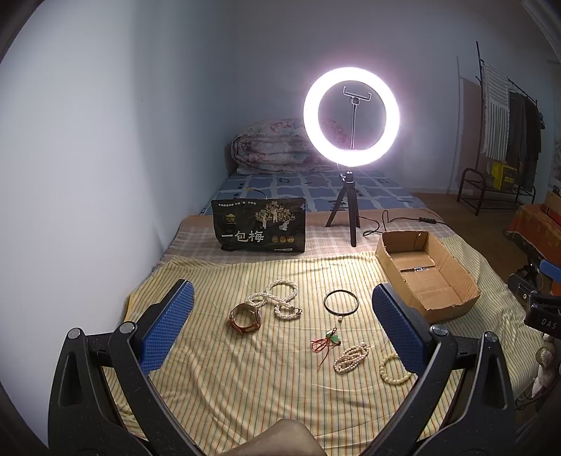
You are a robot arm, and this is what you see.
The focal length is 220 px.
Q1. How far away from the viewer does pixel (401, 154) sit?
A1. 1.748m

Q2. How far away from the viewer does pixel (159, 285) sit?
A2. 0.436m

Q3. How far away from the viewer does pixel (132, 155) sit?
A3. 0.412m

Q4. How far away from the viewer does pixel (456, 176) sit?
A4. 1.768m

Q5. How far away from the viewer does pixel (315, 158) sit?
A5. 1.287m

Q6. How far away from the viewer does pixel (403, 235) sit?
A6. 0.504m

